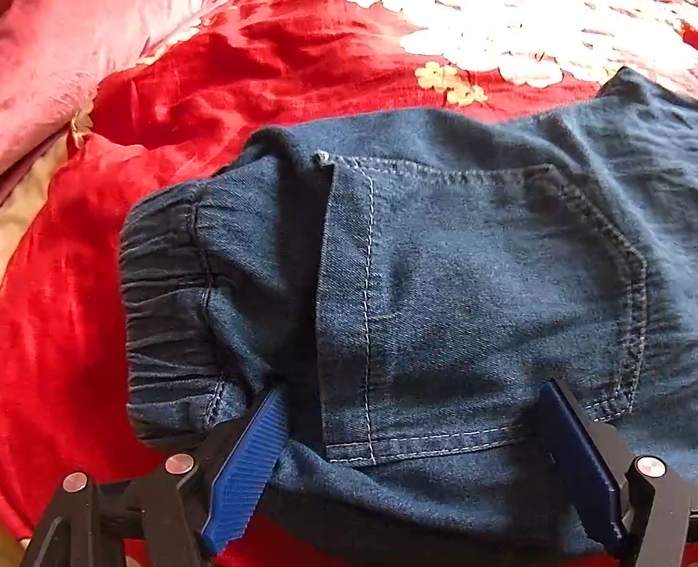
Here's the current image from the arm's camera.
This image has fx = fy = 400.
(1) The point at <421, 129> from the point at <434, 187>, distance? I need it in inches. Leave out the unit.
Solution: 1.2
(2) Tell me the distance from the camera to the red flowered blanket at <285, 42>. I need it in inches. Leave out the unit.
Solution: 10.3
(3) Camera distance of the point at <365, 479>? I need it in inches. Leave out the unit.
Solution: 3.9
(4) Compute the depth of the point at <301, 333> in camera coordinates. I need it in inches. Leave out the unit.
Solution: 4.1
